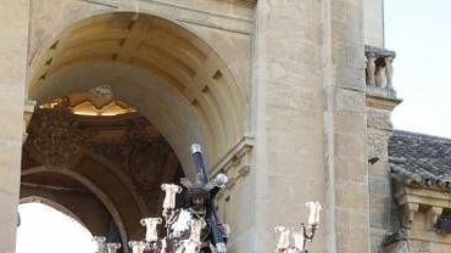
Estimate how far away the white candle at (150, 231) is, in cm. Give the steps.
Edges: (150, 217), (150, 242)
True span ≈ 26.6 cm
Span in the image = 242 - 217 = 25 px
Focal length ≈ 870 px
Depth = focal length · true span / span in the image = 870 · 26.6 / 25 = 925.7 cm
